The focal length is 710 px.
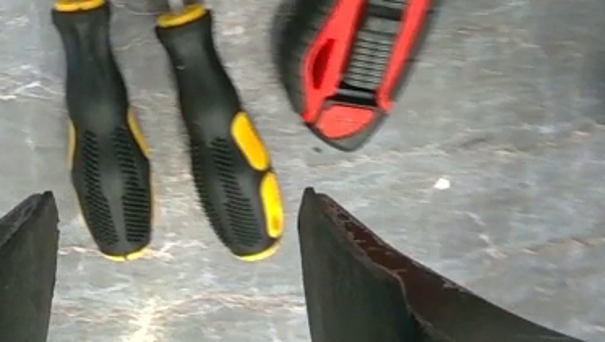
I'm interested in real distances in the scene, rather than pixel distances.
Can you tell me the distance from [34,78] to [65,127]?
1.9cm

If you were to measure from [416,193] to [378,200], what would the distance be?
1.4 cm

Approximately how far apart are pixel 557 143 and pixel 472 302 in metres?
0.187

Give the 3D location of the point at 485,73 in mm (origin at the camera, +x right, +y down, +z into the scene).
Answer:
(60, -33, 247)

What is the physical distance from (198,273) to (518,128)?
0.409ft

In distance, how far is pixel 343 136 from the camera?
228mm

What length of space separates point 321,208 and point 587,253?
197mm

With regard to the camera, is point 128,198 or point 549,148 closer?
point 128,198

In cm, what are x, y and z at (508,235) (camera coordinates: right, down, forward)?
(7.7, 2.4, 28.5)

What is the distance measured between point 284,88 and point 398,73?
34 millimetres

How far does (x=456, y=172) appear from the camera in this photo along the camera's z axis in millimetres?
265

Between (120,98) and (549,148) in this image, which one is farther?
(549,148)

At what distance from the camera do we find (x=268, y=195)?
0.221 metres

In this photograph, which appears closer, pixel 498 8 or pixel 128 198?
pixel 128 198

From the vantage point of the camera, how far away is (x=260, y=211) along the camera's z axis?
220mm

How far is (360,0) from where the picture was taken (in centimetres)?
20.4

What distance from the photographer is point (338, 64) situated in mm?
212

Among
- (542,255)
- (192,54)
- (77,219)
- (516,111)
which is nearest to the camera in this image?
(192,54)

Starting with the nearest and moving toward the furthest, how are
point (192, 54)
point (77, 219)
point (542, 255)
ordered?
point (192, 54) < point (77, 219) < point (542, 255)

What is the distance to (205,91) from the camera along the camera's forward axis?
0.205 meters

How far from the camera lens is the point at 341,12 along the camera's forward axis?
0.204 m

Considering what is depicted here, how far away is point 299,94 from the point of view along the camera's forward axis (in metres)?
0.217

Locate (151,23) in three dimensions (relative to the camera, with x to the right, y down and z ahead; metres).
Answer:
(-0.046, -0.045, 0.208)
